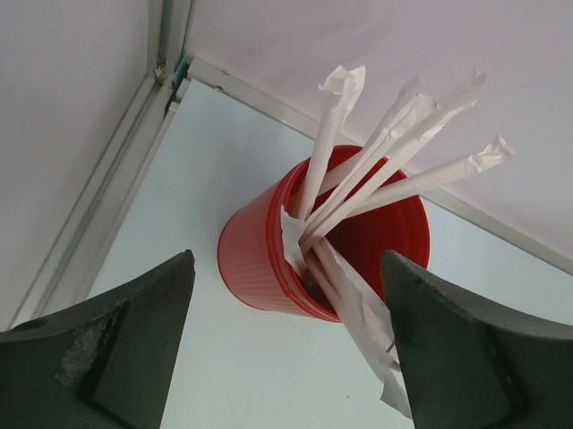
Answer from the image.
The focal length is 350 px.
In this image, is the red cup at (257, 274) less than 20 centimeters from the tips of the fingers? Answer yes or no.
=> yes
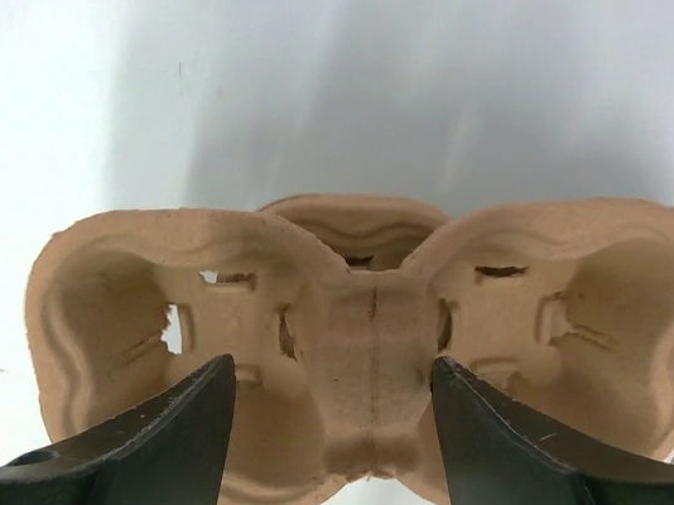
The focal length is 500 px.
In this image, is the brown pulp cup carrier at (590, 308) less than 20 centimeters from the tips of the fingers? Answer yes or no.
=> yes
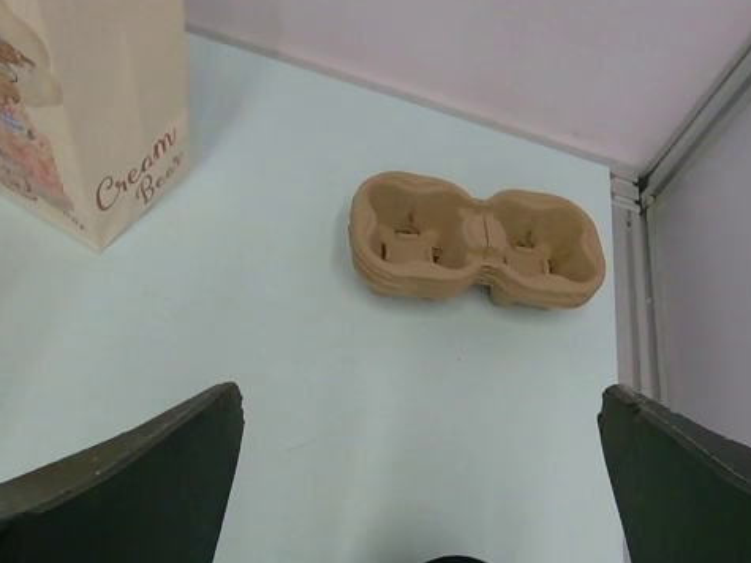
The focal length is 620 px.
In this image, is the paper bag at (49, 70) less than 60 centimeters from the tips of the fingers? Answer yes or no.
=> yes
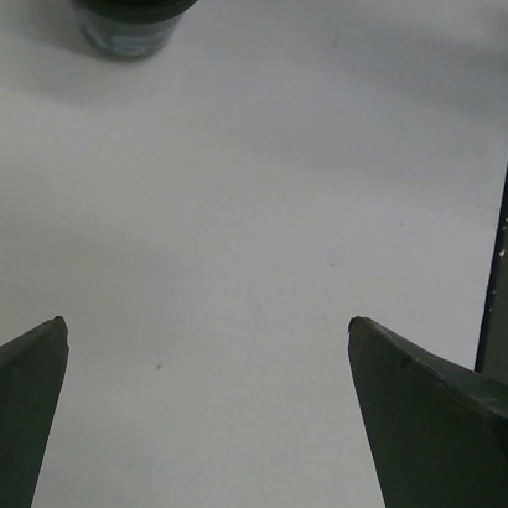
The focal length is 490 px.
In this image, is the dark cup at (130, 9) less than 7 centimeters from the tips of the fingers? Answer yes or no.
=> no
